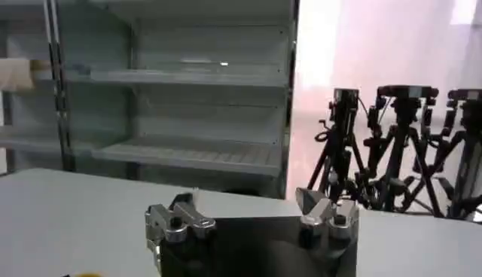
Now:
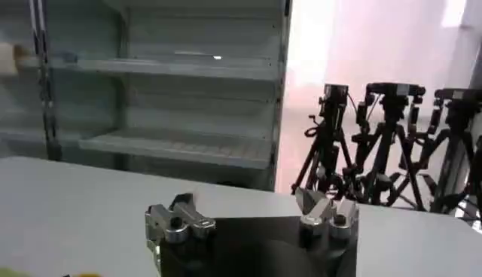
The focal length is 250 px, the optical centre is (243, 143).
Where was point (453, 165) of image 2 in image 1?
[470, 168]
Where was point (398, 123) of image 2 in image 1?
[410, 125]
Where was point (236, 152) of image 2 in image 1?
[246, 159]
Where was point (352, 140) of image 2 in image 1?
[364, 144]
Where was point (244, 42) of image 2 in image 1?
[252, 49]
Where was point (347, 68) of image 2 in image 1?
[356, 71]
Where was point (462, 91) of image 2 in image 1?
[476, 91]
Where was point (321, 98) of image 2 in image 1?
[331, 103]
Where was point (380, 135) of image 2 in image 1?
[393, 139]
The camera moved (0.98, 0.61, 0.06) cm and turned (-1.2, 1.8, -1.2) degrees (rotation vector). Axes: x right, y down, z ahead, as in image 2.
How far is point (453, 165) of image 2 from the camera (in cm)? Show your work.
Match in image 1: (470, 168)
Lens distortion: small
With the camera's turn undone = (470, 168) rotated by (1.2, -1.8, 1.2) degrees = (455, 167)
Shift in x = 455 - 453 = 2 px, too small to triangulate
Depth by eye ≈ 106.1 cm
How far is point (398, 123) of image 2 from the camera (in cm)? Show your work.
Match in image 1: (410, 125)
Lens distortion: small
With the camera's turn undone = (410, 125) rotated by (1.2, -1.8, 1.2) degrees = (400, 124)
Shift in x = 400 - 398 = 2 px, too small to triangulate
Depth by eye ≈ 109.4 cm
